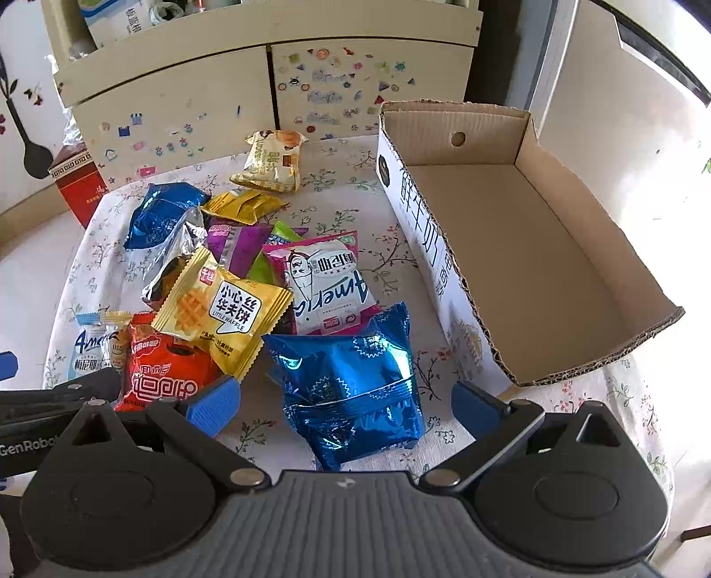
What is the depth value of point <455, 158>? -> 34.4 centimeters
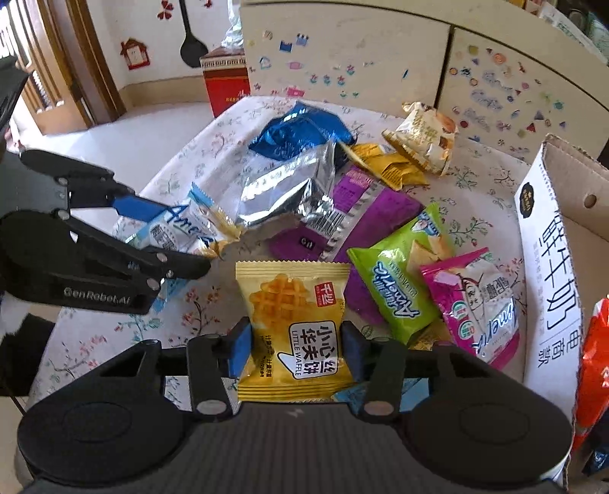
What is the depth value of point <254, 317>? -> 13.9 centimeters
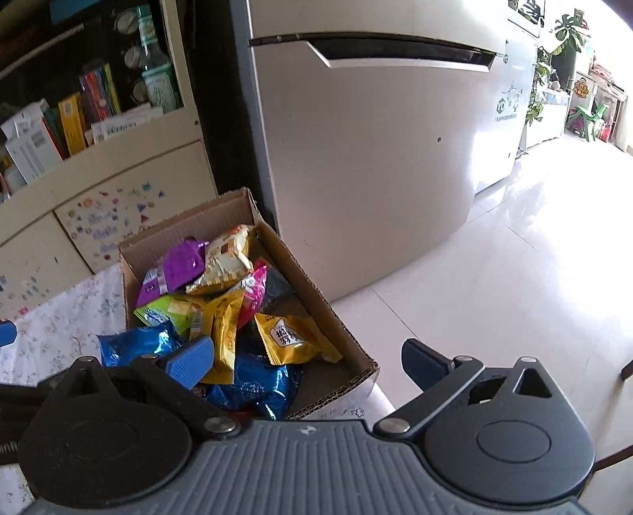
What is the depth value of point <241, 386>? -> 21.1 centimeters
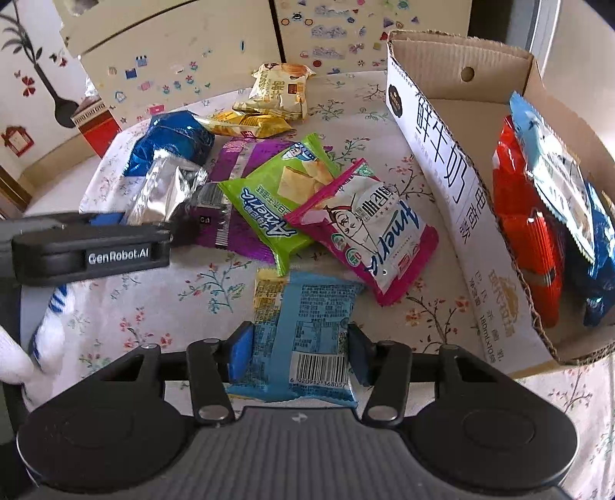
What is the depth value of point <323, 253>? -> 18.8 centimeters
